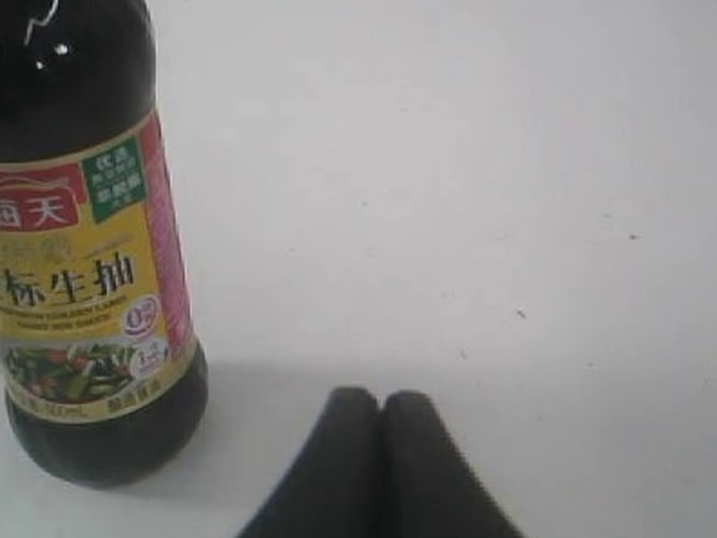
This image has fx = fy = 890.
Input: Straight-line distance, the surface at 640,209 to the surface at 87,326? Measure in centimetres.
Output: 28 cm.
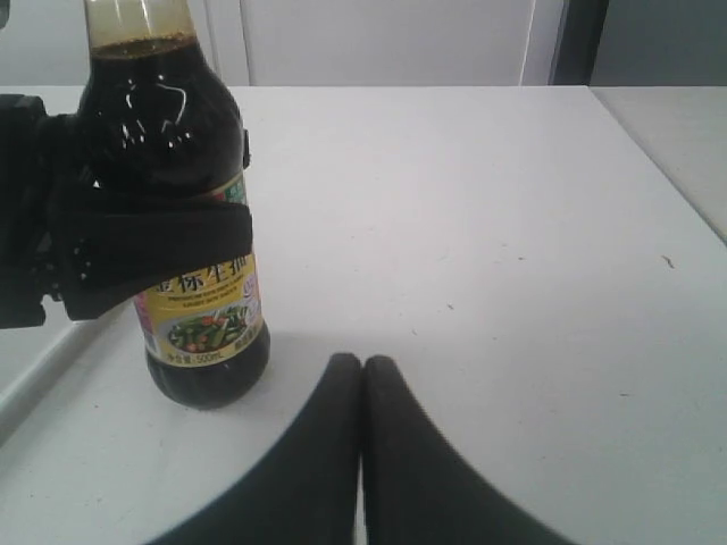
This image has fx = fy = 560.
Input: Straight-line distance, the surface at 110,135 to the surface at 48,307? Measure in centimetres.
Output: 22 cm.
